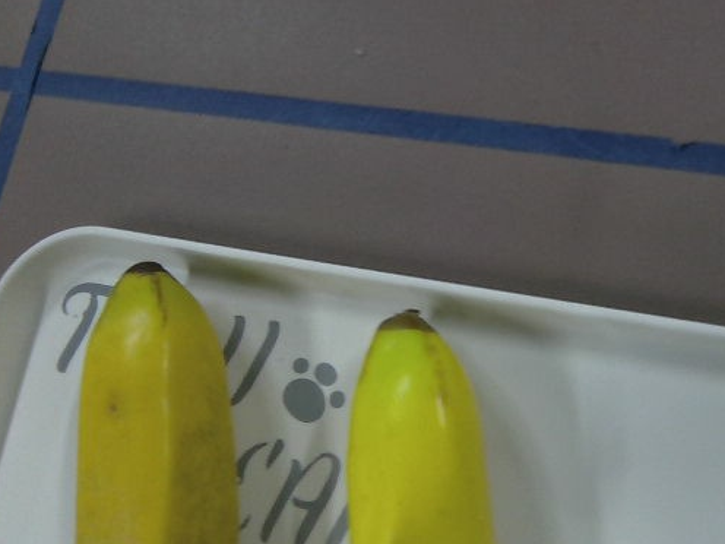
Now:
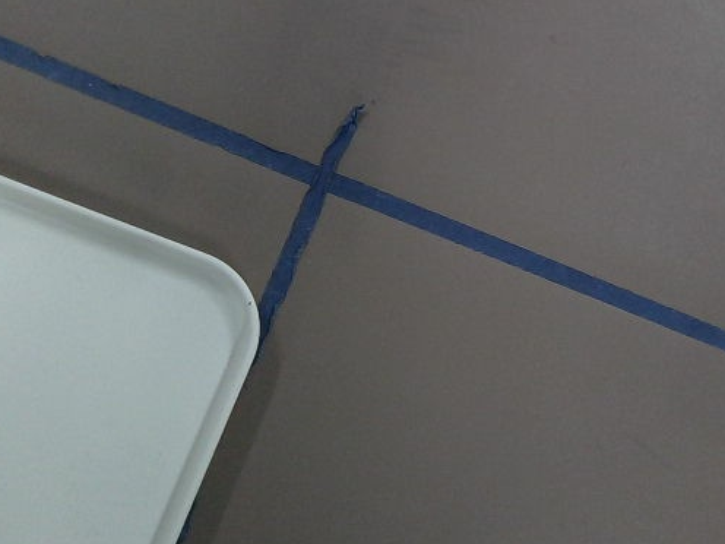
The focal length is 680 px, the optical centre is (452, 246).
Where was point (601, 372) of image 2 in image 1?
out of view
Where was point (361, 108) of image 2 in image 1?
out of view
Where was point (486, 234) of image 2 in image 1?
out of view
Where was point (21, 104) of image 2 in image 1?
out of view
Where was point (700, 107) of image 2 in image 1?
out of view
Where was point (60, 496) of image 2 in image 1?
out of view
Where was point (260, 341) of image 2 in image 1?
out of view
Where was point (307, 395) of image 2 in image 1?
out of view
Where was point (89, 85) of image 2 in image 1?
out of view
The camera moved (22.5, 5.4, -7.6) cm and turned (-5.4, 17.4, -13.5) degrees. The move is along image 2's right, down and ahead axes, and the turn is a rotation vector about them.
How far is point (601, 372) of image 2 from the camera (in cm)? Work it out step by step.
In image 1: out of view, so can't triangulate
Estimated depth ≈ 32.8 cm
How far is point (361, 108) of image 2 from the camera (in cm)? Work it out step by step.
In image 1: out of view, so can't triangulate
Estimated depth ≈ 32.2 cm
